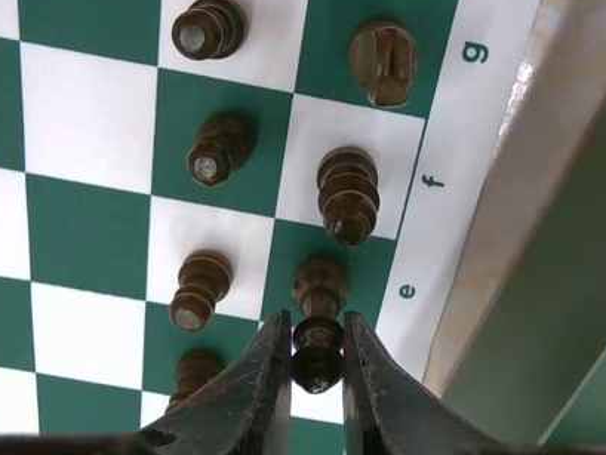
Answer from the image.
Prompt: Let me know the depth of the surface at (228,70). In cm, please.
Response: Around 15.7cm

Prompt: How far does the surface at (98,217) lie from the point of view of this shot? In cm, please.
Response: Around 17.7cm

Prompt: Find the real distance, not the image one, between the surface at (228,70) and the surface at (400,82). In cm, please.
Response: Around 5.6cm

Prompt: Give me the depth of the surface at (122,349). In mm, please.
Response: Around 197mm

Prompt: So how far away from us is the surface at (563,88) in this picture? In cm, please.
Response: Around 15.3cm

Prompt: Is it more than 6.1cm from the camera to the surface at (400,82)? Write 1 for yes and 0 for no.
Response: 1

